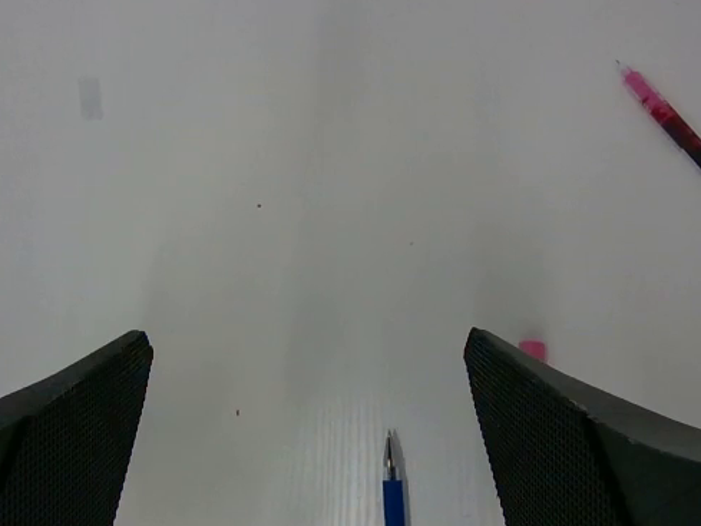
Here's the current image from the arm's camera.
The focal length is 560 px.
farther of the spot at pixel (x=519, y=141) and the spot at pixel (x=624, y=337)	the spot at pixel (x=519, y=141)
farther of the spot at pixel (x=95, y=426) and the spot at pixel (x=359, y=505)	the spot at pixel (x=359, y=505)
farther of the spot at pixel (x=343, y=298) and the spot at pixel (x=234, y=132)	the spot at pixel (x=234, y=132)
straight-line distance the spot at pixel (x=95, y=426) to the spot at pixel (x=519, y=141)	293 mm
the spot at pixel (x=554, y=23) distance to camera	356 mm
distance between the spot at pixel (x=234, y=132) and the spot at pixel (x=359, y=505)	266 mm
the spot at pixel (x=554, y=23) ↔ the spot at pixel (x=343, y=298) distance	215 mm
